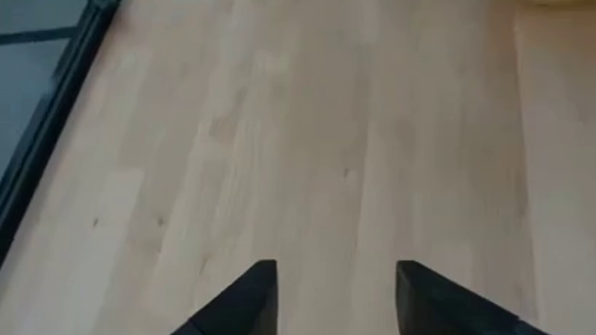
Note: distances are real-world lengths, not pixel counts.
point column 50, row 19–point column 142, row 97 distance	186 centimetres
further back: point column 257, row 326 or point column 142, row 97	point column 142, row 97
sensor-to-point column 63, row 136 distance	53 centimetres
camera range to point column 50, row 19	207 centimetres
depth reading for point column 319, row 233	40 centimetres
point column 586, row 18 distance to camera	45 centimetres
